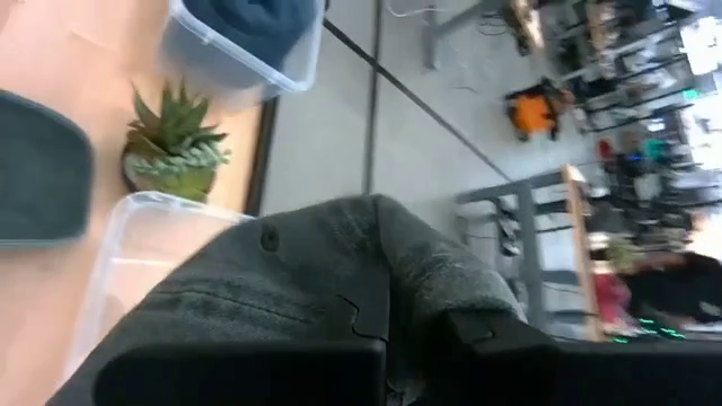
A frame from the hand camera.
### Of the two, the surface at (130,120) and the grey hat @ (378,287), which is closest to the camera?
the grey hat @ (378,287)

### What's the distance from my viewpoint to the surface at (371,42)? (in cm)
251.2 cm

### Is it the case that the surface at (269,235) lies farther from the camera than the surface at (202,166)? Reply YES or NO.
NO

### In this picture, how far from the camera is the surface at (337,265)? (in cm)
10.5 cm

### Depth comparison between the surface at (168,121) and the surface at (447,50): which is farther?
the surface at (447,50)

